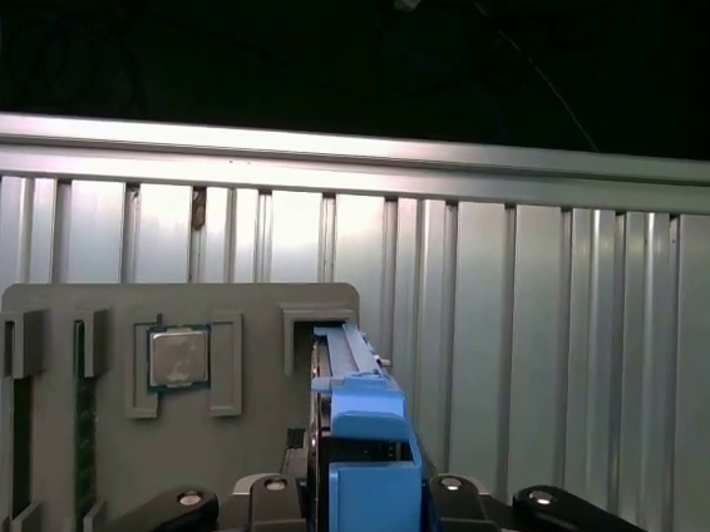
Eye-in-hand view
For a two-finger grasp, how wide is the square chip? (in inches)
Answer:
1.3 inches
